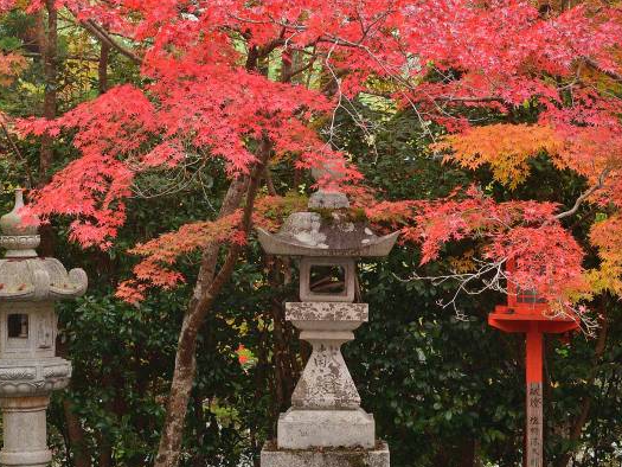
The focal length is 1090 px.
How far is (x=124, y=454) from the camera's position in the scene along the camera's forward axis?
879cm

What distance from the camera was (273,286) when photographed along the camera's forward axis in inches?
343

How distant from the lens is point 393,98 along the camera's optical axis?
26.5 ft

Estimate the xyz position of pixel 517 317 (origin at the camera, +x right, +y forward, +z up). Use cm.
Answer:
(140, 739, -57)

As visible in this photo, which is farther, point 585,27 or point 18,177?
point 18,177

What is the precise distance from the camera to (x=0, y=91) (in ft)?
30.4

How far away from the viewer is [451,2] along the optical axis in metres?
6.37

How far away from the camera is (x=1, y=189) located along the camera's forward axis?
9082mm

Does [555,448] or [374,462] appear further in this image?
[555,448]

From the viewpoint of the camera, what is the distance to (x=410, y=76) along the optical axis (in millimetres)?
7042

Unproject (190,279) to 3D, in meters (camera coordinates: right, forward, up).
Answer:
(-0.96, 8.77, -0.36)

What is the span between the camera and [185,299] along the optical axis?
8623 millimetres

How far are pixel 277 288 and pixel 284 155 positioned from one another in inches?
41.4

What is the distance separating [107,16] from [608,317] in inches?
180

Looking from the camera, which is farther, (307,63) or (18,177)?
(18,177)

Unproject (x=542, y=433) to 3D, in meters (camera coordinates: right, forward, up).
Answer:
(1.64, 7.73, -1.41)

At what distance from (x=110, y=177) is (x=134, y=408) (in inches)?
74.1

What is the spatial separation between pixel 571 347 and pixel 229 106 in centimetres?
378

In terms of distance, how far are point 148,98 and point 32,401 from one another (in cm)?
221

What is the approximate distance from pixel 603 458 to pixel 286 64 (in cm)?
426

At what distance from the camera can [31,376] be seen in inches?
292
